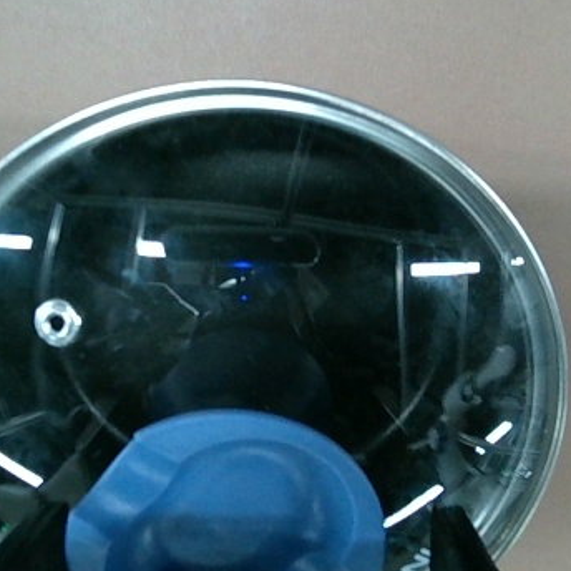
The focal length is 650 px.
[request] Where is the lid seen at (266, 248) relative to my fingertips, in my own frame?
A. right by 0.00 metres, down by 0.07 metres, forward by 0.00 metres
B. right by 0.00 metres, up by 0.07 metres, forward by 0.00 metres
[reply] B. right by 0.00 metres, up by 0.07 metres, forward by 0.00 metres
